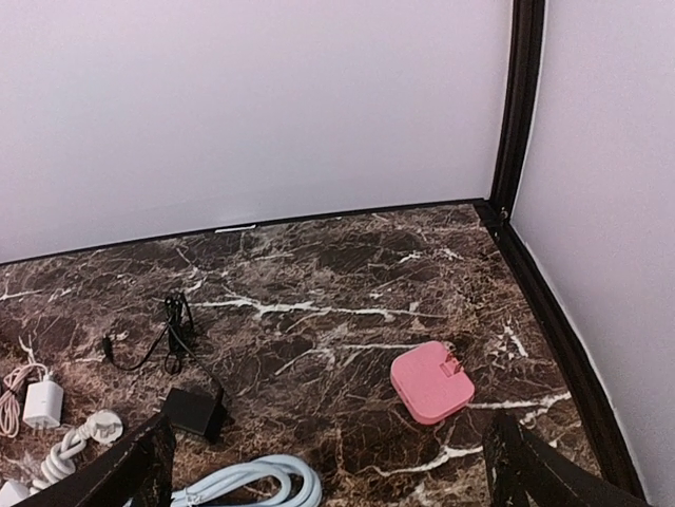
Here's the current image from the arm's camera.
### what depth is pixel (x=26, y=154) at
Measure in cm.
39.7

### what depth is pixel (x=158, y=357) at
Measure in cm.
33.7

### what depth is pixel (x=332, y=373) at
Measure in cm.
31.1

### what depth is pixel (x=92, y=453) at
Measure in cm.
25.4

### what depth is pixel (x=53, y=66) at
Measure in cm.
32.5

